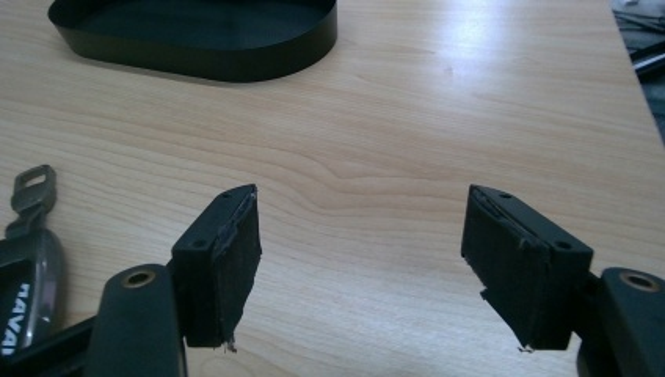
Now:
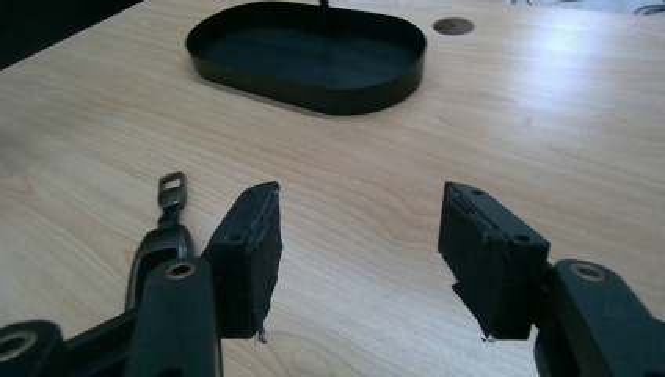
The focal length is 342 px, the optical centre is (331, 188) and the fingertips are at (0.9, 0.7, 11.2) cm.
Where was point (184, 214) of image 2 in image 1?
[52, 215]
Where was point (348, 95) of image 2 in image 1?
[254, 56]
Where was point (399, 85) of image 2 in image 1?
[312, 42]
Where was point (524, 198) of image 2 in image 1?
[454, 147]
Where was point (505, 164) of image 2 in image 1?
[430, 114]
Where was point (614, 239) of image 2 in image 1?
[545, 176]
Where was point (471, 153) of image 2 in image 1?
[394, 107]
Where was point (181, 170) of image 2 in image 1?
[47, 163]
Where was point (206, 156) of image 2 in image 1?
[83, 143]
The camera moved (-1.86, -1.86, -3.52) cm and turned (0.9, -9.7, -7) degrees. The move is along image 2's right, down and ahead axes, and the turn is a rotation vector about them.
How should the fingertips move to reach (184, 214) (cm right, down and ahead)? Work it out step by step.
Same point in image 1: (52, 215)
Lens distortion: small
With the camera's turn undone = (52, 215) rotated by (-0.9, 9.7, 7) degrees = (136, 190)
Parallax in x = 136 - 184 = -48 px
Pixels from centre = 136 - 331 = -195 px
Depth = (focal length * move right - pixels from centre * move ahead) / parallax = (342 * (-1.86) - (-195) * (-3.52)) / (-48) = (-636.12 - 686.4) / (-48) = -1322.52 / (-48) = 27.6 cm
Right of the camera = (x - centre x) * depth / focal length = (184 - 331) * 27.6 / 342 = -11.9 cm
Down from the camera = (y - centre y) * depth / focal length = (214 - 188) * 27.6 / 342 = 2.1 cm
From the fingertips = (right, down, depth) - fingertips = (-11.9, 2.1, 27.6) - (0.9, 0.7, 11.2) = (-12.8, 1.4, 16.4) cm
Between the fingers? no
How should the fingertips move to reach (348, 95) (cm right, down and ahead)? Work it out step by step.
Same point in image 1: (254, 56)
Lens distortion: small
With the camera's turn undone = (254, 56) rotated by (-0.9, 9.7, 7) degrees = (329, 60)
Parallax in y = 60 - 95 = -35 px
Pixels from centre = 60 - 188 = -128 px
Depth = (focal length * move down - pixels from centre * move ahead) / parallax = (342 * (-1.86) - (-128) * (-3.52)) / (-35) = (-636.12 - 450.56) / (-35) = -1086.68 / (-35) = 31.0 cm
Right of the camera = (x - centre x) * depth / focal length = (348 - 331) * 31.0 / 342 = 1.5 cm
Down from the camera = (y - centre y) * depth / focal length = (95 - 188) * 31.0 / 342 = -8.4 cm
From the fingertips = (right, down, depth) - fingertips = (1.5, -8.4, 31.0) - (0.9, 0.7, 11.2) = (0.6, -9.1, 19.8) cm
Between the fingers? no
